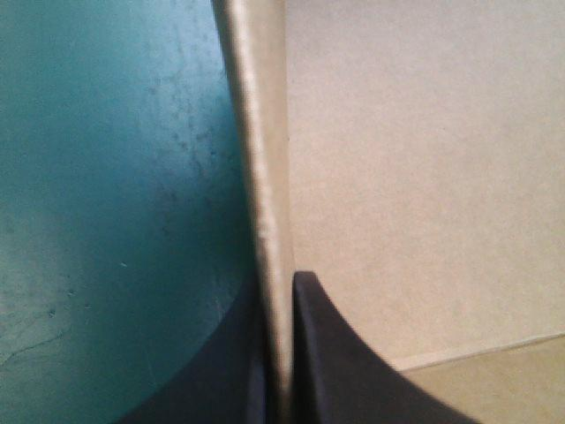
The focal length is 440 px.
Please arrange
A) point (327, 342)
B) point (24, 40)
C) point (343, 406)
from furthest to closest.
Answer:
point (24, 40) → point (327, 342) → point (343, 406)

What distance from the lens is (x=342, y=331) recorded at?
86mm

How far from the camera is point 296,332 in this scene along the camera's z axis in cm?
10.0

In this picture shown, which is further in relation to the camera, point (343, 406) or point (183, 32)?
point (183, 32)

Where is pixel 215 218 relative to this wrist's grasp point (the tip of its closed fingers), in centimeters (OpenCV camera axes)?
(-3.7, -1.6, 12.4)

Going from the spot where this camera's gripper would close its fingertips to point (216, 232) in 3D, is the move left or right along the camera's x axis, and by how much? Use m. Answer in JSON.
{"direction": "left", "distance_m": 0.036}

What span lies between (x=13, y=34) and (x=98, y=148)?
7.4 centimetres

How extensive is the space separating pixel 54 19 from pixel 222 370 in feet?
0.754

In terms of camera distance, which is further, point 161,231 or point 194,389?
point 161,231

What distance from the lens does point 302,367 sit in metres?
0.089

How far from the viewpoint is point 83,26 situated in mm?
236

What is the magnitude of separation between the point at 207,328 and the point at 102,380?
0.060 metres

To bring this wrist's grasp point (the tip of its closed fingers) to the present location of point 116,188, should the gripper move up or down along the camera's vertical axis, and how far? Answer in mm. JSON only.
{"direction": "up", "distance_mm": 32}

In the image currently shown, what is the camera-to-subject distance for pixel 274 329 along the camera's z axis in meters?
0.092

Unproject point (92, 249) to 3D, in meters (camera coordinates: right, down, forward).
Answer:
(-0.100, 0.032, 0.235)

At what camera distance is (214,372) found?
72mm

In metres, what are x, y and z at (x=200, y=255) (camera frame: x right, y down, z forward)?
(-0.043, 0.036, 0.242)

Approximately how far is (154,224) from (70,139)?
0.063 meters

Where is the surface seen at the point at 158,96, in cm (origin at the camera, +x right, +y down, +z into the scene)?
(-6.6, -5.1, 24.0)

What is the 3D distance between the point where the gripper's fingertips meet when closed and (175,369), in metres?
0.150

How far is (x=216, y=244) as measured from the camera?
0.800 ft

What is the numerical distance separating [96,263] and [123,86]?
0.097 m

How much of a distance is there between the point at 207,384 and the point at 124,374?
0.644ft

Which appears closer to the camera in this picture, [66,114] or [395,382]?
[395,382]

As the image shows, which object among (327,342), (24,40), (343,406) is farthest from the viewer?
(24,40)

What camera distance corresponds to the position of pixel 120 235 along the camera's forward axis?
23.7 cm

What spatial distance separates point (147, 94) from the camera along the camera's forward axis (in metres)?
0.240
